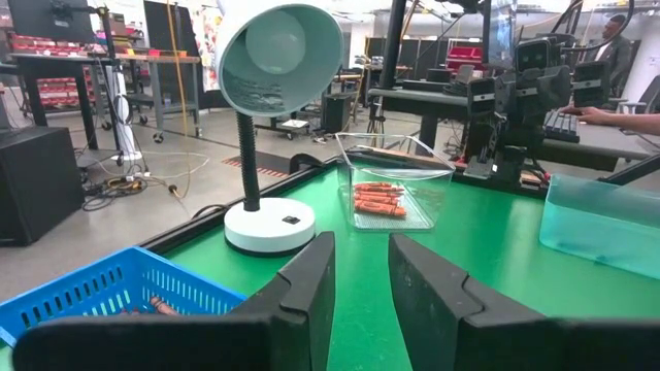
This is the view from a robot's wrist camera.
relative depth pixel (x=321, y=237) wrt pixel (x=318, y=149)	-395 centimetres.
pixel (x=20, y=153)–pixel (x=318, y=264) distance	236 centimetres.
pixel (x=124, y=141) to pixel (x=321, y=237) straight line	354 centimetres.
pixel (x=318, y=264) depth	8 centimetres.
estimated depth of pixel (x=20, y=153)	175 centimetres.
